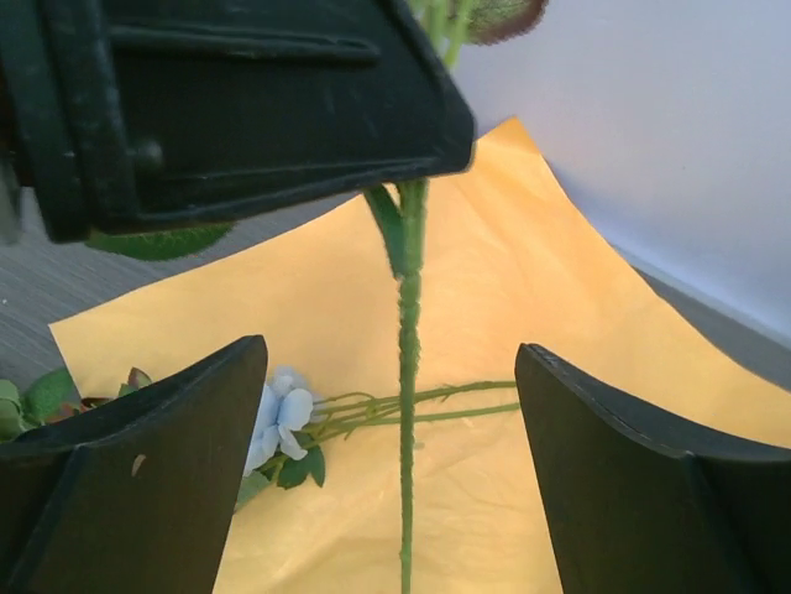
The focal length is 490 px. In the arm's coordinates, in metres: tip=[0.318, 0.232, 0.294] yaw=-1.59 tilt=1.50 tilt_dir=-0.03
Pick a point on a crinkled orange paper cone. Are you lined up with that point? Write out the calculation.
Crinkled orange paper cone: pixel (517, 272)
Where the gripper would land if it went straight down: (326, 523)
Error right in the picture ≈ 0.184 m
Error up in the picture ≈ 0.261 m
Picture right, in the arm's axes = (cos(yaw), sin(yaw)) = (cos(-1.59), sin(-1.59)) = (-0.019, -1.000)
Picture up, in the arm's axes = (-sin(yaw), cos(yaw)) = (1.000, -0.019)
Move = error right × picture right + error up × picture up = 0.184 × (-0.019, -1.000) + 0.261 × (1.000, -0.019) = (0.258, -0.189) m
Goal = tip + move = (0.318, 0.232) + (0.258, -0.189) = (0.576, 0.043) m
Length of the move = √(0.258² + (-0.189)²) = 0.320 m
Lined up (within 0.02 m)? 0.320 ≥ 0.02, so no
